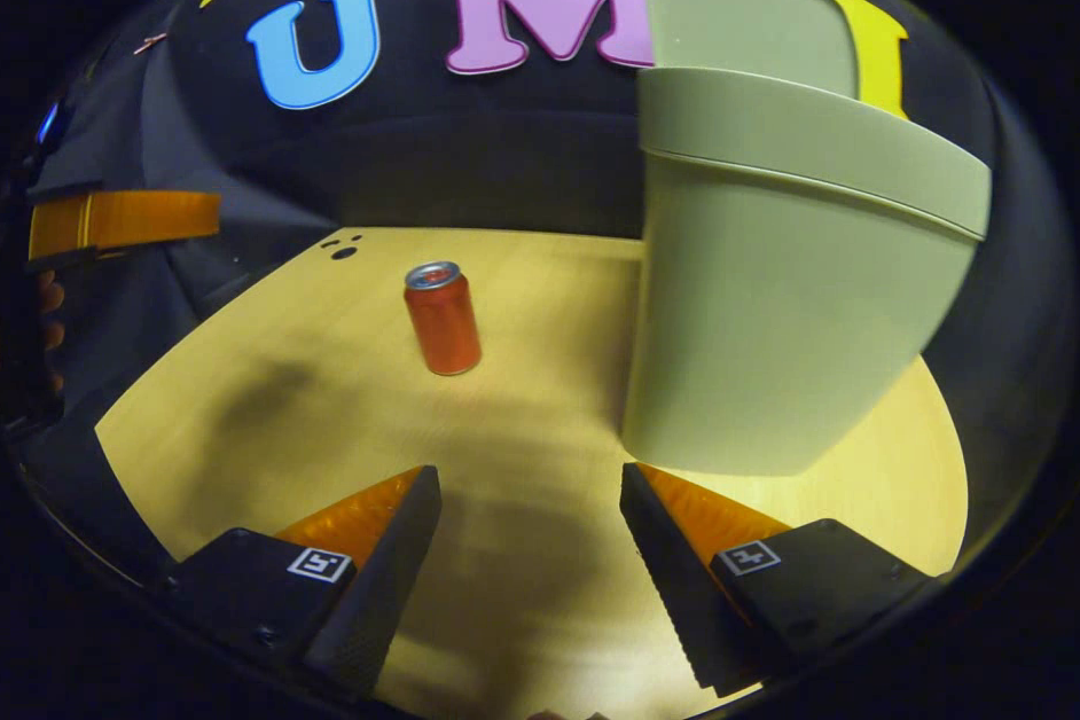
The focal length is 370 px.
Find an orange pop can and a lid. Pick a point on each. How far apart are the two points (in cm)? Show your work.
Orange pop can: at (439, 299), depth ≈ 31.2 cm
Lid: at (756, 122), depth ≈ 9.1 cm
Gap in the image plane ≈ 16.4 cm
Depth gap = 31.2 − 9.1 = 22.1 cm
Total distance = √(gap in the image plane² + depth gap²) = √(16.4² + 22.1²) = 27.5 cm
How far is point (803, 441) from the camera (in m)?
0.18
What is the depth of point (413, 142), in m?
0.51
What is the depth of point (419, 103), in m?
0.44
